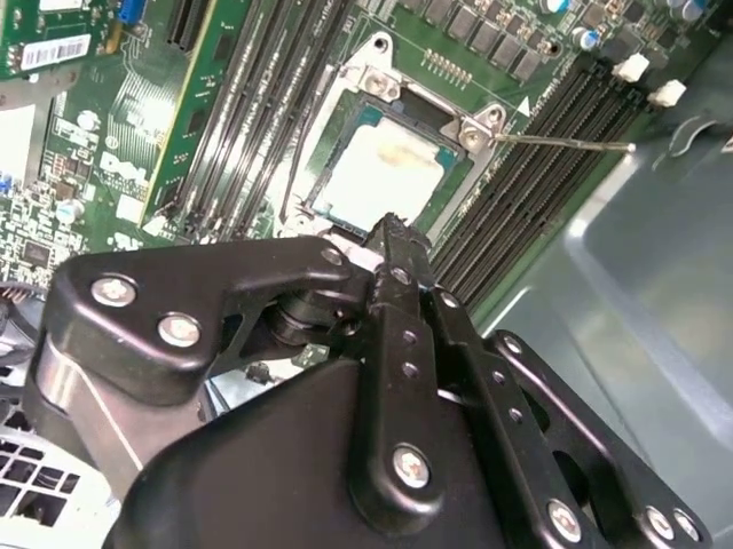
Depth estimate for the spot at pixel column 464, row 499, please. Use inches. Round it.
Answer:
Its depth is about 3 inches.
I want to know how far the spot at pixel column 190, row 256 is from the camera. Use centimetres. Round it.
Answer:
Estimated at 9 centimetres.
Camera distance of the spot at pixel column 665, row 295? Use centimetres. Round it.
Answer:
Close to 16 centimetres.
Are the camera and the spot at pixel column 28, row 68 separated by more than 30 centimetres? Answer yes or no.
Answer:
No.
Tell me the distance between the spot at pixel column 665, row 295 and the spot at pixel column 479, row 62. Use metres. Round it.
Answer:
0.11 metres
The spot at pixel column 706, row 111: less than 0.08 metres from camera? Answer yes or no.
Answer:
No.
